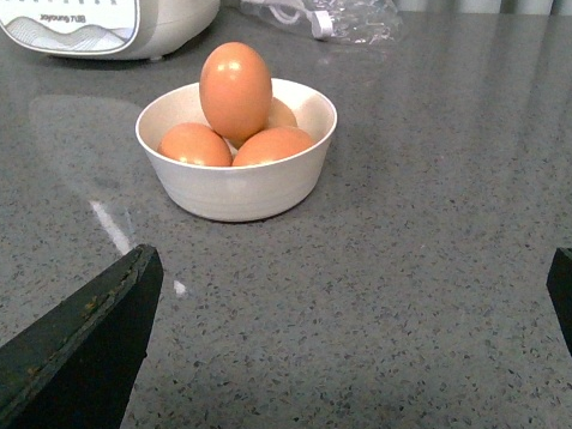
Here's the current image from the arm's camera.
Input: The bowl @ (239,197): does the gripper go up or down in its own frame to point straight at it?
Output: Down
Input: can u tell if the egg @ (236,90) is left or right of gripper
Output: Left
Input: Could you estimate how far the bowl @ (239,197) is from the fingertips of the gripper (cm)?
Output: ~16 cm
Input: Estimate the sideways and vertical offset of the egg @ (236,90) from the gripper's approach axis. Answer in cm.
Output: 5 cm to the left / 3 cm down
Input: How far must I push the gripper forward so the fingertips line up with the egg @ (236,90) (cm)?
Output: ~17 cm
